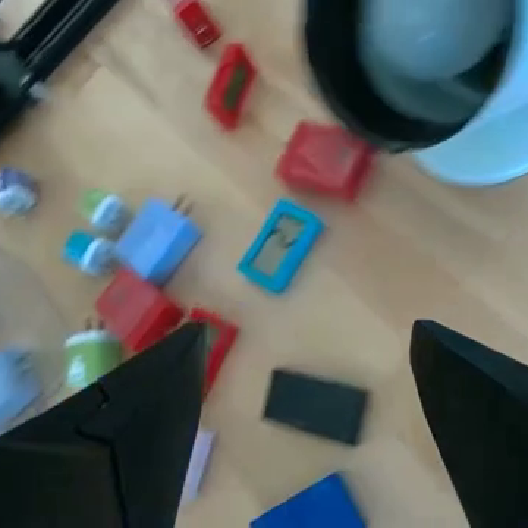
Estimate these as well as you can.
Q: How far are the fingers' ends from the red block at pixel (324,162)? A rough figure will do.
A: Roughly 24 centimeters.
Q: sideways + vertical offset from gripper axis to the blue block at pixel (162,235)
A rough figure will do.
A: 9 centimeters to the left, then 5 centimeters down.
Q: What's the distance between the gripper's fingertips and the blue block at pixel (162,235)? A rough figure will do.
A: approx 28 centimeters
